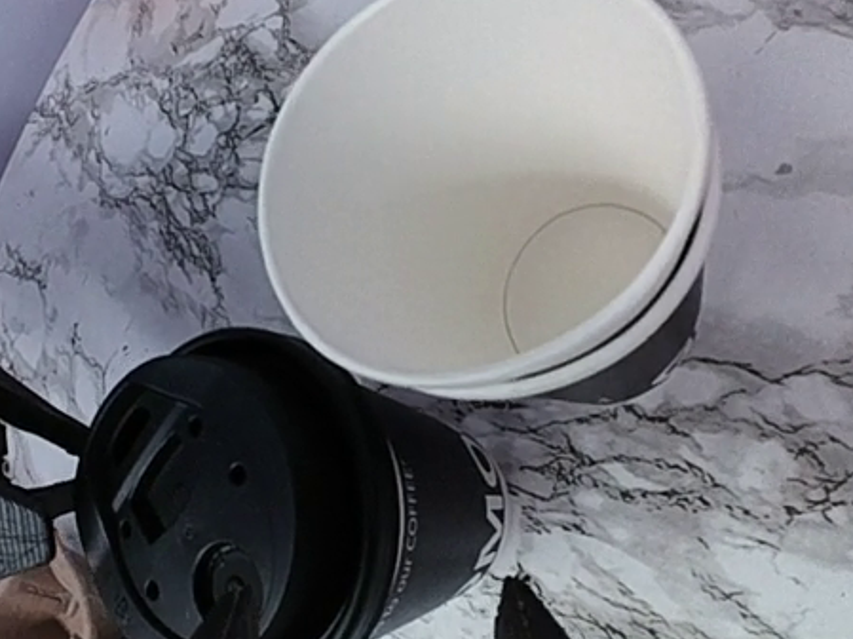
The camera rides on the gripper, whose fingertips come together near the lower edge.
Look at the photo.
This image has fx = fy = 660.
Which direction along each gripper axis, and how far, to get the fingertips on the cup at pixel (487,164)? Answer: Move the gripper 3.2cm to the right, 4.1cm up and 11.0cm forward.
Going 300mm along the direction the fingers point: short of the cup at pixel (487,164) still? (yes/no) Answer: no
